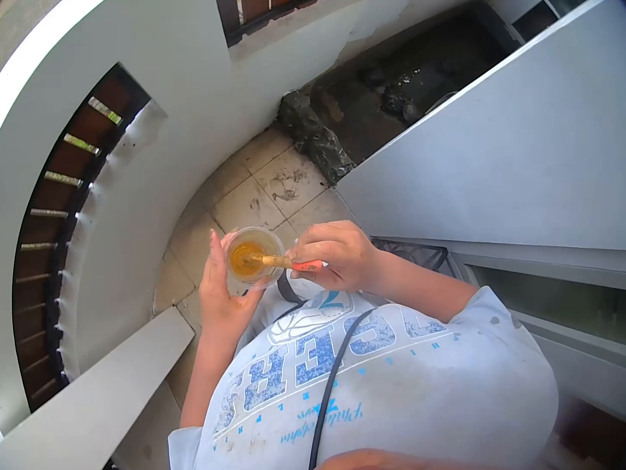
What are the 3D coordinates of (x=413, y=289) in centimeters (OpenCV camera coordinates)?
(14.4, 7.7, 35.7)

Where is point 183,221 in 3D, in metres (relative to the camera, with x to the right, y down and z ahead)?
(-0.779, -0.083, 1.471)

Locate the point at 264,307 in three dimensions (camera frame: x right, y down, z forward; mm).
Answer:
(-83, 128, 449)

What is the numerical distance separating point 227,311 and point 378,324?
19.6cm

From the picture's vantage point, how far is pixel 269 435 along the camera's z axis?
0.18 metres

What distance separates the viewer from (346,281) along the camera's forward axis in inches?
12.67

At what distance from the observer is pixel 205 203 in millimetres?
1460

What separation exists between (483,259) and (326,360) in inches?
32.87

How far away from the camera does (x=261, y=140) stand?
1.55m

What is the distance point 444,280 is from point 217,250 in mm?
333

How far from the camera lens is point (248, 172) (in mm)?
1510

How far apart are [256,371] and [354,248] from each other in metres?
0.18

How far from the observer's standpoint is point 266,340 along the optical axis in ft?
1.12

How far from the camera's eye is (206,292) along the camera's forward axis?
32.6 cm

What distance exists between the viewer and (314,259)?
10.70 inches

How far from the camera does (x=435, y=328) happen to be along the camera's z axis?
24.7 centimetres

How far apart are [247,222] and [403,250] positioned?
858 millimetres

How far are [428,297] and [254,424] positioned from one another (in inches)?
11.47
